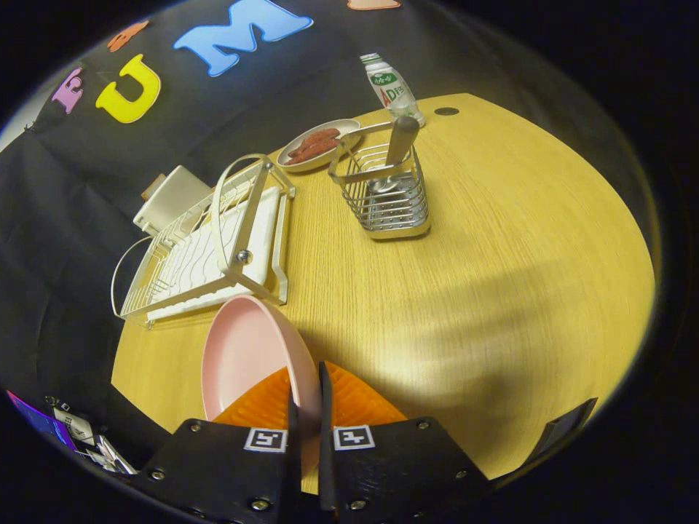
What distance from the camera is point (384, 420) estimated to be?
7.7cm

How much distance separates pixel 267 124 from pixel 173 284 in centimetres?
55.4

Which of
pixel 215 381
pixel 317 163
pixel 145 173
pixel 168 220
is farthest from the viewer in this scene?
pixel 145 173

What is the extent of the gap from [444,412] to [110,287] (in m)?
1.116

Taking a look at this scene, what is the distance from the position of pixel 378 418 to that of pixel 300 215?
333mm

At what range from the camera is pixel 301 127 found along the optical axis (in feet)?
1.871

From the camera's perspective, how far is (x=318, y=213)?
34.0 cm

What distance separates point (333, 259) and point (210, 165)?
0.680 m

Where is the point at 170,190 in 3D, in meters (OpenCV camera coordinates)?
(-0.453, -0.225, 0.464)

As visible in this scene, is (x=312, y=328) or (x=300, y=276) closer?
(x=312, y=328)

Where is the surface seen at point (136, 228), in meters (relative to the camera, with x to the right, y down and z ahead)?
(-0.931, -0.192, 0.737)

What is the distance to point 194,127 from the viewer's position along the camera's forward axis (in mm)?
505

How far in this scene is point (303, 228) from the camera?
33.4 centimetres

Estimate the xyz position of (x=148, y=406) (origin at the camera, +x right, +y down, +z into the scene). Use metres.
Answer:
(-0.380, 0.330, 0.250)

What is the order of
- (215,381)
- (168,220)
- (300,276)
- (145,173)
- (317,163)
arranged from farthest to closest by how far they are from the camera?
(145,173) > (168,220) > (317,163) > (300,276) > (215,381)

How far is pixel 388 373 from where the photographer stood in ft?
0.558

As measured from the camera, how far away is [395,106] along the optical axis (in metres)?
0.323

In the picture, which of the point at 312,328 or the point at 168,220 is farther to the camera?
the point at 168,220

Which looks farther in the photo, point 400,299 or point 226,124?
point 226,124

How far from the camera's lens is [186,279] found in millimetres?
377

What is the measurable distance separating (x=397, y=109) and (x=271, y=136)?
42.1 centimetres

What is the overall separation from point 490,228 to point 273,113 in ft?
2.089

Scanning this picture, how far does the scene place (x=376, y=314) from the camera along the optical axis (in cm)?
20.9
